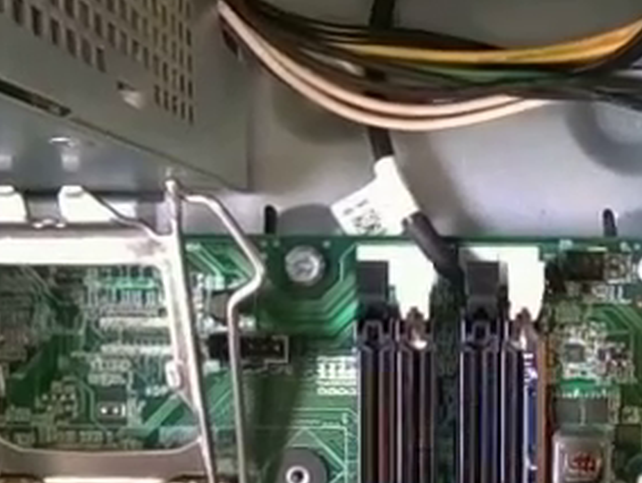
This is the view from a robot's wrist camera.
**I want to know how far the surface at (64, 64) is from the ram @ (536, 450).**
About 0.107 m.

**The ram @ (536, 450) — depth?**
About 0.166 m.

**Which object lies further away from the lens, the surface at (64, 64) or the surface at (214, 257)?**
The surface at (214, 257).

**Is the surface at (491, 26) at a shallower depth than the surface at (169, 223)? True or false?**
False.

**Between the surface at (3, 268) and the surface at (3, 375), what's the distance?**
About 0.022 m.

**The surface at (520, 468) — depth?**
About 0.166 m.

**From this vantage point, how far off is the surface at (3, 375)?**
About 0.193 m.

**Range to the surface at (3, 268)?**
About 0.191 m.

